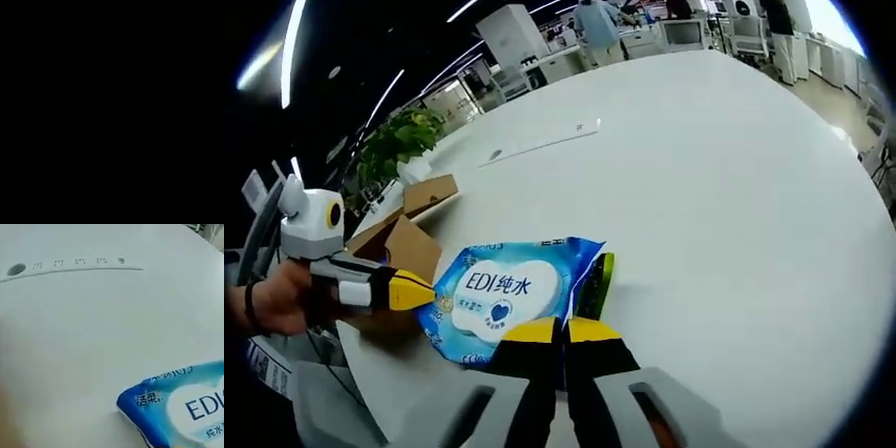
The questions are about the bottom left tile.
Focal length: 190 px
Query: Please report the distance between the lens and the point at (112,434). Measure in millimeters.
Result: approximately 153 millimeters
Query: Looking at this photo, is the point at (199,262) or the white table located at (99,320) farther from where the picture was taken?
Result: the point at (199,262)
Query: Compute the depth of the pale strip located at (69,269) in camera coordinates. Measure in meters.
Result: approximately 0.324 meters
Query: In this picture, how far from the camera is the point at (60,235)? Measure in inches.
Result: approximately 17.2 inches
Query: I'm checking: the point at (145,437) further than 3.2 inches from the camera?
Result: yes
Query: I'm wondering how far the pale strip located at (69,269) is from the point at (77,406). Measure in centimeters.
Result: approximately 24.9 centimeters
